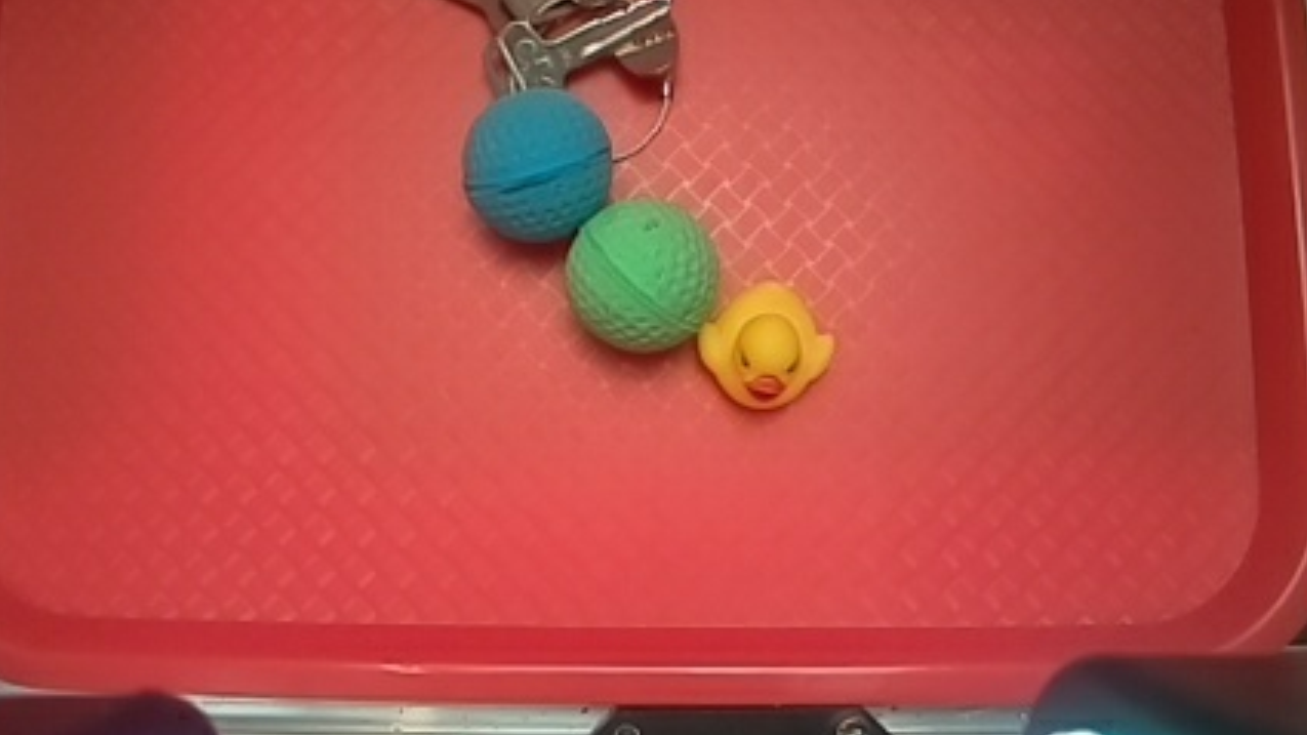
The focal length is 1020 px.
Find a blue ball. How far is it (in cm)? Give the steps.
Location: (539, 170)
Edges: (538, 90), (538, 241)
Size in the image = 241 − 90 = 151 px
Real size ≈ 3.9 cm
Distance = focal length × real size / size in the image = 1020 × 3.9 / 151 = 26.3 cm
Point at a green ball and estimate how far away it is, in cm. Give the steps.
Location: (641, 281)
Edges: (567, 276), (721, 276)
Size in the image = 721 − 567 = 154 px
Real size ≈ 3.9 cm
Distance = focal length × real size / size in the image = 1020 × 3.9 / 154 = 25.8 cm
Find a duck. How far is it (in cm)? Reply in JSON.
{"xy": [767, 345], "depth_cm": 26.0}
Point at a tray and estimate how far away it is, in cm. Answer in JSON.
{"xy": [66, 530], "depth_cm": 28.6}
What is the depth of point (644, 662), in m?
0.26
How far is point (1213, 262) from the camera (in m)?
0.28
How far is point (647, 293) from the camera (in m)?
0.26
